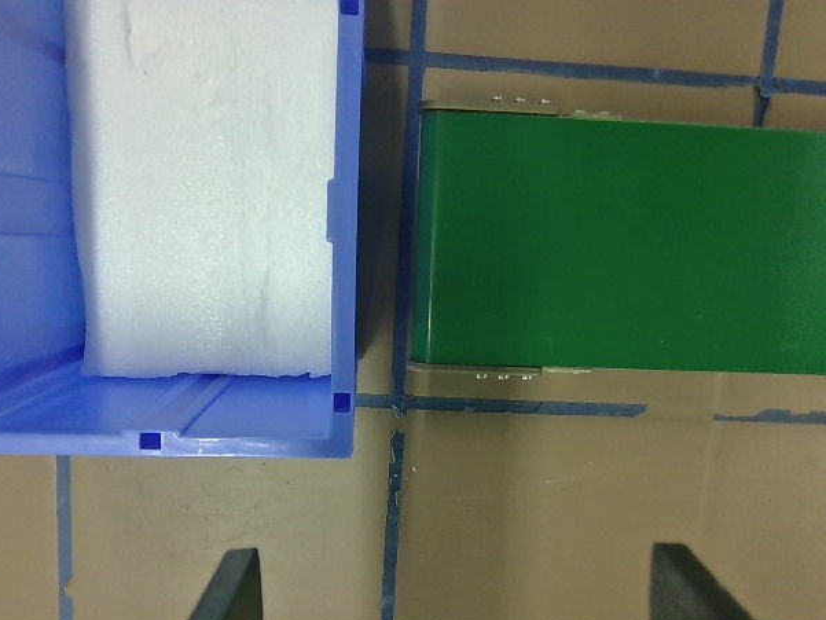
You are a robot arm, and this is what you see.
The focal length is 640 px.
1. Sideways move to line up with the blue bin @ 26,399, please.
Left: 8.9 inches.
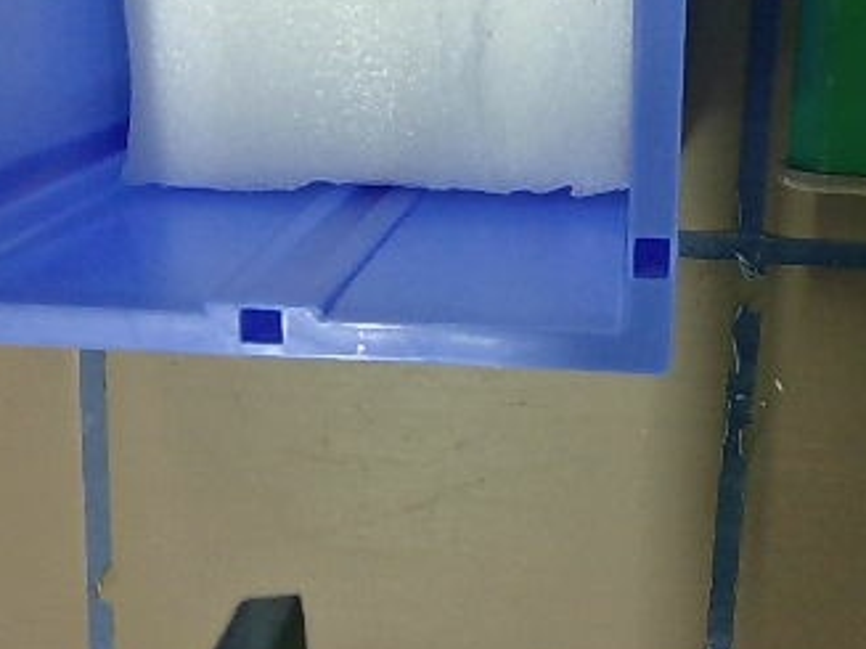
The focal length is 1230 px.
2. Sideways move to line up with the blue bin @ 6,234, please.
Left: 6.9 inches.
